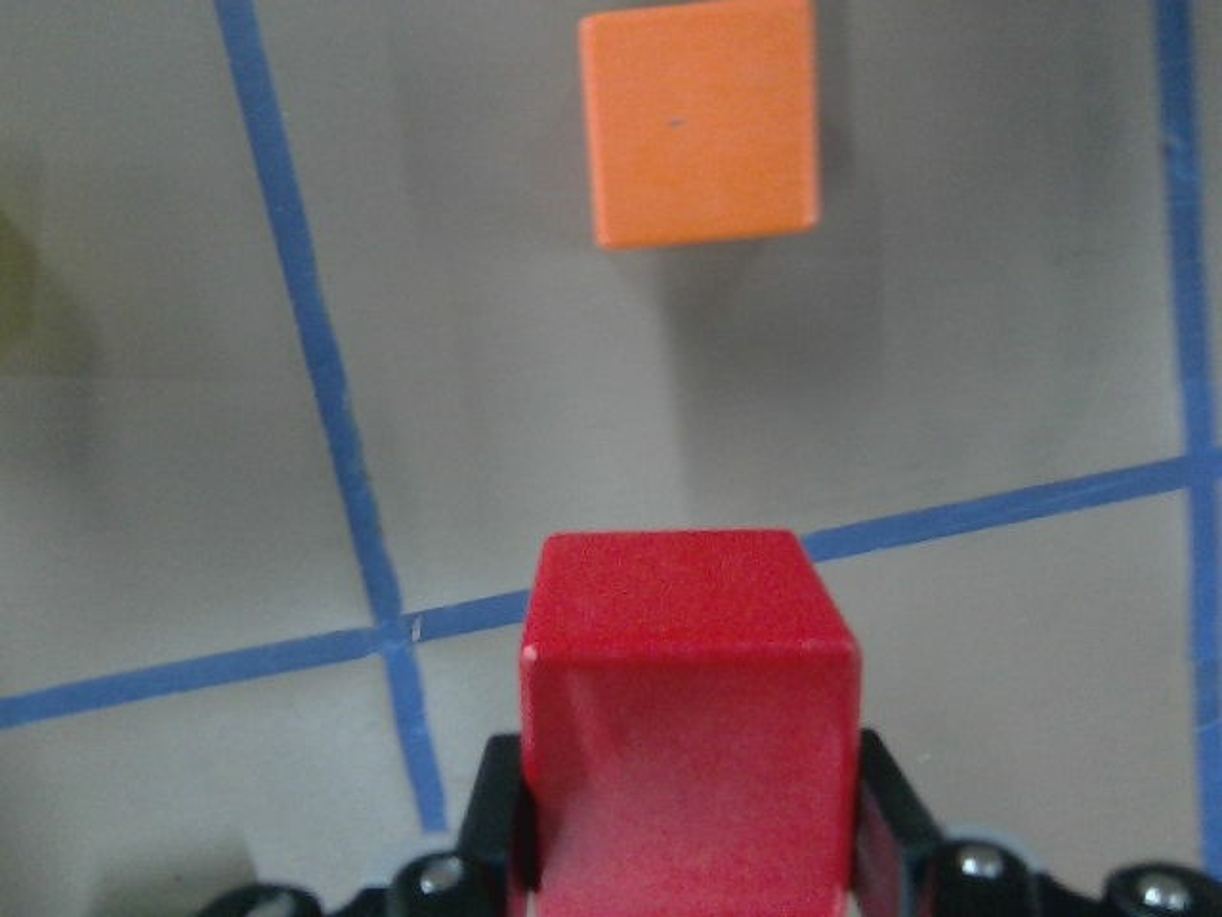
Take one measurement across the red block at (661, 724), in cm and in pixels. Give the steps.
Actual span ≈ 4.9 cm
Endpoints: (524, 724), (858, 724)
Span in pixels = 858 − 524 = 334 px
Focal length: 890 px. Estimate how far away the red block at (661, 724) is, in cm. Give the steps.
Depth = focal length × actual span ÷ span in pixels = 890 × 4.9 ÷ 334 = 13.1 cm
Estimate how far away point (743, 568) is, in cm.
15.3
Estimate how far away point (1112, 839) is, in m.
0.287
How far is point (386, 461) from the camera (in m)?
0.258
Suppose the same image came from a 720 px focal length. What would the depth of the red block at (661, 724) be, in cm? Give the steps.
Depth = focal length × actual span ÷ span in pixels = 720 × 4.9 ÷ 334 = 10.6 cm
